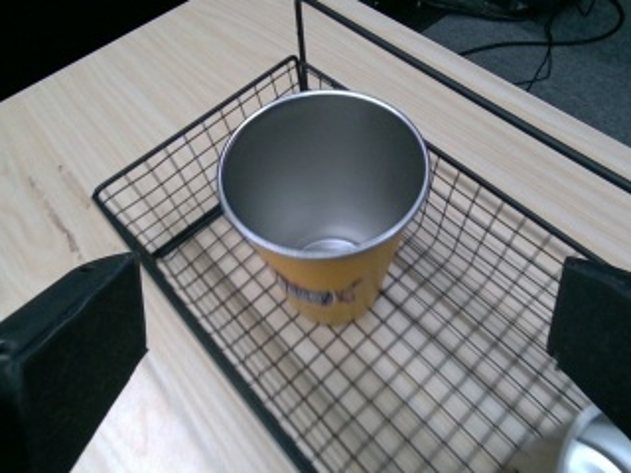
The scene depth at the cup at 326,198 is 25 cm.
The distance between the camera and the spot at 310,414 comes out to 23 cm.
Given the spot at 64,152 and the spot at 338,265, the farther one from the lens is the spot at 64,152.
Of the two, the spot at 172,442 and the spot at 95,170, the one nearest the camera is the spot at 172,442.
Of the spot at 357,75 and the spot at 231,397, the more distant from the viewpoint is the spot at 357,75.
